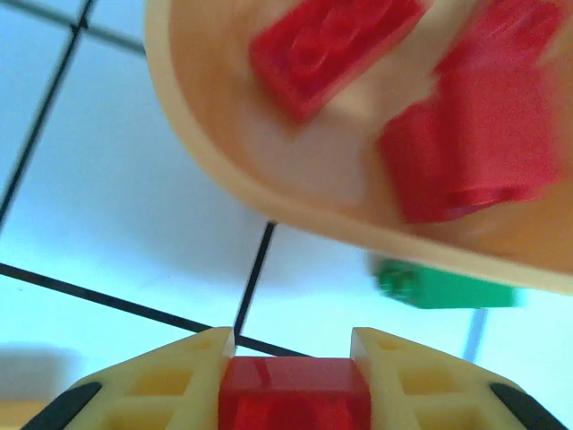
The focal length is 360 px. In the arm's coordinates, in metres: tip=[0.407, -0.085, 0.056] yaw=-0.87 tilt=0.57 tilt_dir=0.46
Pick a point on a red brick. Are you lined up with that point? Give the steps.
Red brick: at (295, 392)
Going straight down, the gripper lands at: (290, 346)
Offset right in the picture ≈ -0.004 m
Offset up in the picture ≈ 0.000 m
Picture right, in the arm's axes = (cos(yaw), sin(yaw)) = (cos(-0.87), sin(-0.87)) = (0.645, -0.764)
Picture up, in the arm's axes = (-sin(yaw), cos(yaw)) = (0.764, 0.645)
Move = offset right × picture right + offset up × picture up = -0.004 × (0.645, -0.764) + 0.000 × (0.764, 0.645) = (-0.003, 0.003) m
Target = tip + move = (0.407, -0.085) + (-0.003, 0.003) = (0.404, -0.082) m
Length of the move = √((-0.003)² + 0.003²) = 0.004 m
Lined up (within 0.02 m)? 0.004 < 0.02, so yes
